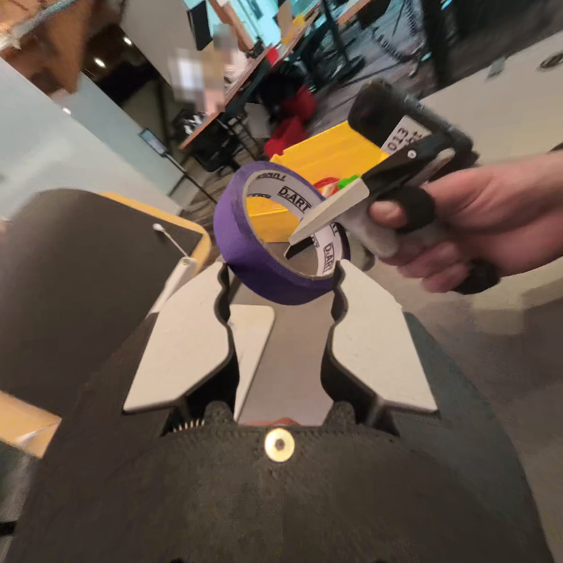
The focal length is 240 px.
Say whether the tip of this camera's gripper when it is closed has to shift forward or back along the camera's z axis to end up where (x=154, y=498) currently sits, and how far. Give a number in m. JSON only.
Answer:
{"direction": "back", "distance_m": 0.101}

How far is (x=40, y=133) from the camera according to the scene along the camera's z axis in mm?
3340

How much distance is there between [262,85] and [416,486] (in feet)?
11.598

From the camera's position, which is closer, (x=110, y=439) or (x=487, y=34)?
(x=110, y=439)

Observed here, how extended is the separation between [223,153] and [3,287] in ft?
7.970

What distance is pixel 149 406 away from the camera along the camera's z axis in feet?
0.196

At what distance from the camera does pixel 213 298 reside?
0.317 ft

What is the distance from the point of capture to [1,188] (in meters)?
3.076

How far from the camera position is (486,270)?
0.180 metres

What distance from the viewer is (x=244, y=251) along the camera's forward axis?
124 millimetres

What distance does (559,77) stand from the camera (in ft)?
1.084

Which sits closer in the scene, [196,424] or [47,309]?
[196,424]

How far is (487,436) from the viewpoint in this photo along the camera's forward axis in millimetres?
54

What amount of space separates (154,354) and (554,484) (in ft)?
0.887

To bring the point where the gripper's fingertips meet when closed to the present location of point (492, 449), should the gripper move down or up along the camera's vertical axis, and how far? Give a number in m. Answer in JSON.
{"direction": "down", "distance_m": 0.047}

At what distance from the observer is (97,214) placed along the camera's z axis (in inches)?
14.91

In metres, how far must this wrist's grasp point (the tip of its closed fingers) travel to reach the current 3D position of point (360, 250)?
0.097

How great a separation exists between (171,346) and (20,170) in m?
4.933

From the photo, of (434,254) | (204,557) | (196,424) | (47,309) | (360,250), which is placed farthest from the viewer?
(47,309)

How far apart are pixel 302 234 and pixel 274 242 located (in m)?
0.407

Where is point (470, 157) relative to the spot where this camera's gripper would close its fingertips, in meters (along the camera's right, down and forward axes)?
(0.161, -0.095, 0.059)

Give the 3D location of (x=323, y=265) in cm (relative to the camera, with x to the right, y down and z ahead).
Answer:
(3.2, -1.2, 17.9)

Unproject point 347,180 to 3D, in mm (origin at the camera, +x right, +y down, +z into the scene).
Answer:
(127, -195, 455)

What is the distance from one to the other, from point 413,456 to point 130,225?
44.0 cm

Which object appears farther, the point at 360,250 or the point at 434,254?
the point at 360,250

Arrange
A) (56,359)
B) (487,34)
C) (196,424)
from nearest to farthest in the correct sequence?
(196,424), (56,359), (487,34)

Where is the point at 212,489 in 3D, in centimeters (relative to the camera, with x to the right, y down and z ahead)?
(-1.3, 3.8, 4.3)
